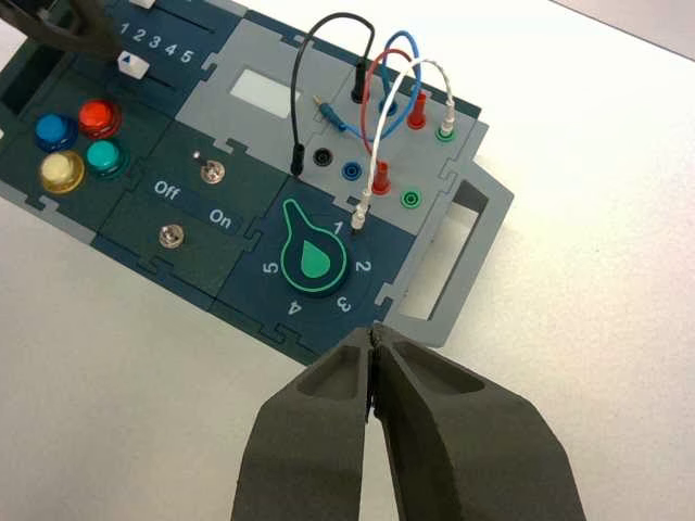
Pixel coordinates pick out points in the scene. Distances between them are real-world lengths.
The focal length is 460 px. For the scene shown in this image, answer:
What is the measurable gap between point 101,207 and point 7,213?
173 mm

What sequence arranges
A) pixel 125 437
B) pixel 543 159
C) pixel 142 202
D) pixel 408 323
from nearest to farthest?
pixel 408 323 < pixel 142 202 < pixel 125 437 < pixel 543 159

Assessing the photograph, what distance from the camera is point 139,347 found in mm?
388

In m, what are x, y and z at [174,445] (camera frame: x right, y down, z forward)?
(-0.139, 0.149, 0.368)

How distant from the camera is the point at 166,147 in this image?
33.6cm

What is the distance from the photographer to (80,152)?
0.339 m

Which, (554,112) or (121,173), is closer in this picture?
(121,173)

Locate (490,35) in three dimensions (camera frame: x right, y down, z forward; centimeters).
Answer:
(13.9, -21.9, 44.8)

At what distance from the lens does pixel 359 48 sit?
1.456ft

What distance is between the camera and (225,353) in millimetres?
384

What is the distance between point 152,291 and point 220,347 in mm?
80

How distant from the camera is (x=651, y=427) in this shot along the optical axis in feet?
1.164

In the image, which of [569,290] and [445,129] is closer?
[445,129]

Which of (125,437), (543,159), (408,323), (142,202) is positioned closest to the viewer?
(408,323)

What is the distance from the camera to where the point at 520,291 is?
1.266 ft

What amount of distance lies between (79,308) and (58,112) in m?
0.164

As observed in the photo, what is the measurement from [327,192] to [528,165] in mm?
201

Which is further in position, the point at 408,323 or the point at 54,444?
the point at 54,444

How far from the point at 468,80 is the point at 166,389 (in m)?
0.387

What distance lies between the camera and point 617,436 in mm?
354

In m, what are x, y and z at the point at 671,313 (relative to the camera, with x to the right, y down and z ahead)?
(0.265, 0.043, 0.376)

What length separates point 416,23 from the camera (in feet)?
1.493

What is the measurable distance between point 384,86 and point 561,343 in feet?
0.806
